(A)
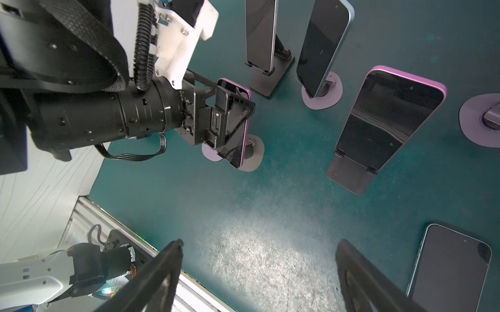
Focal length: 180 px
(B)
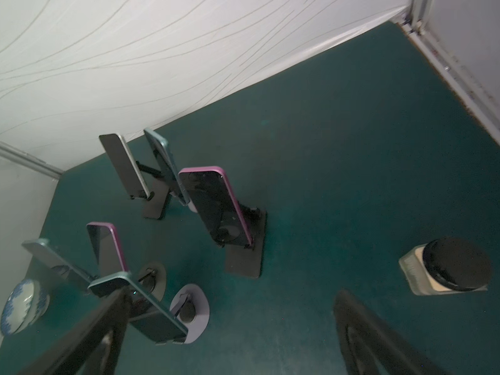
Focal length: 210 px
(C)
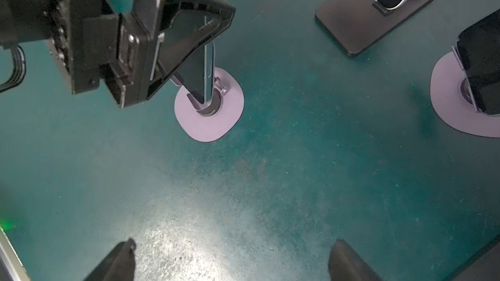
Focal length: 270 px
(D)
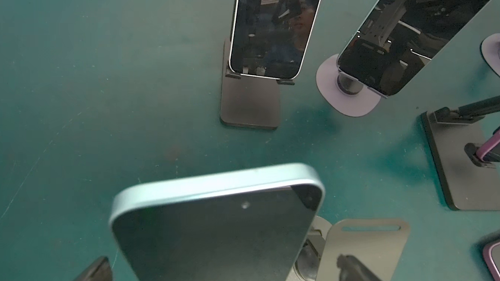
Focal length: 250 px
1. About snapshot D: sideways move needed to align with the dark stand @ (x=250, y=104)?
0.034 m to the right
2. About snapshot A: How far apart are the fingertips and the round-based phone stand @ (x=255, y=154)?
~0.314 m
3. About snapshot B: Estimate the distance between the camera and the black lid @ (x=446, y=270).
~0.185 m
